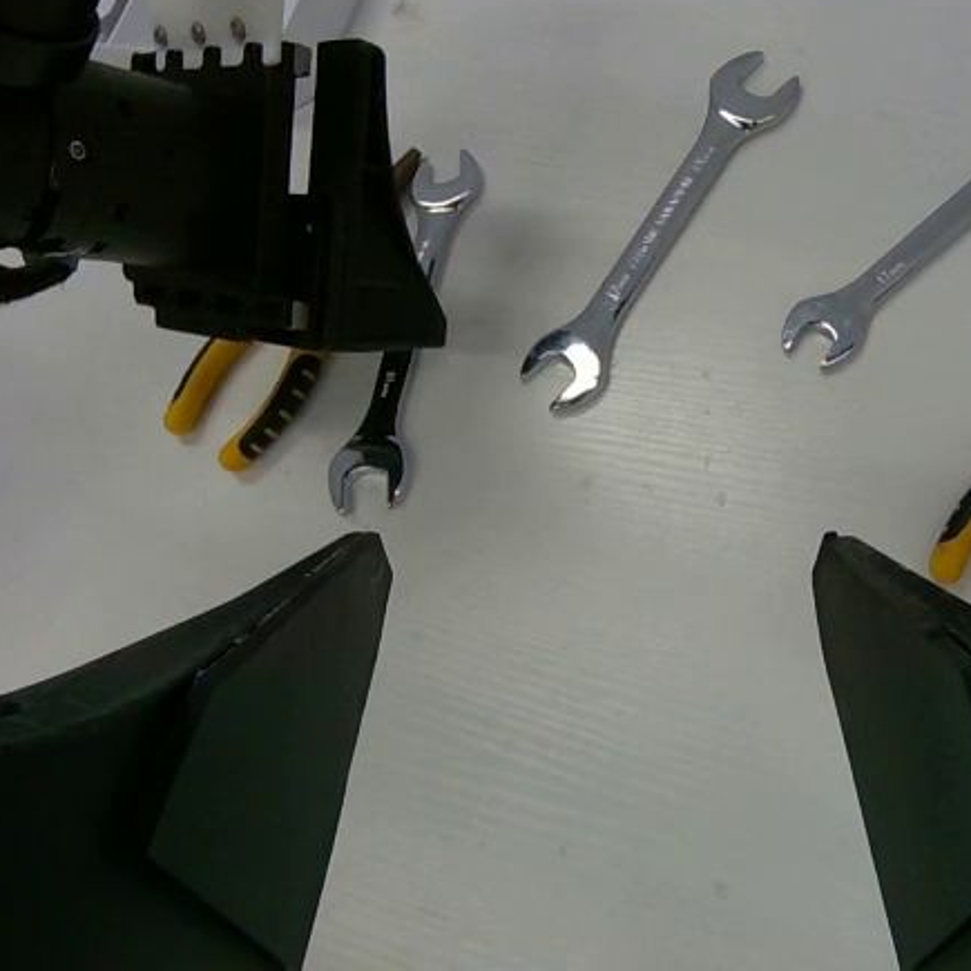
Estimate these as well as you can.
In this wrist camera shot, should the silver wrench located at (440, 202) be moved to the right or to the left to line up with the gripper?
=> right
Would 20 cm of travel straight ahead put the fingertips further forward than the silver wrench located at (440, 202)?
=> no
